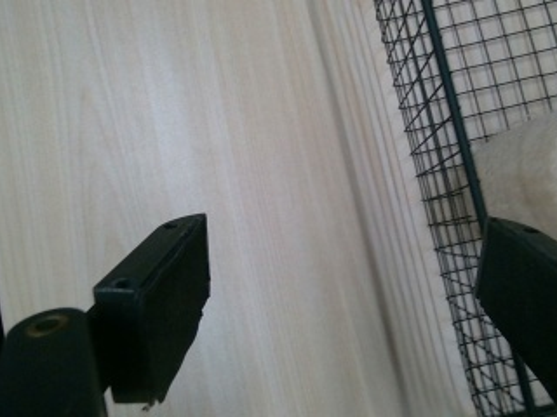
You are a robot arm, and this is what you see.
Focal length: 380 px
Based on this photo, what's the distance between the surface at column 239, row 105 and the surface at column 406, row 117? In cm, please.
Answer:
9.4 cm
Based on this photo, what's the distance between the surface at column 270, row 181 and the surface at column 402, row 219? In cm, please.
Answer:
7.6 cm
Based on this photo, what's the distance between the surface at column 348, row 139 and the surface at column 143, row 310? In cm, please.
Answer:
16.5 cm
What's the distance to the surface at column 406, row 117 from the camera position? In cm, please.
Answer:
20.5 cm
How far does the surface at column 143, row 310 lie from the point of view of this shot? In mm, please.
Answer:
66 mm
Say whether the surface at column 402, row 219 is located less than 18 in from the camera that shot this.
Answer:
yep
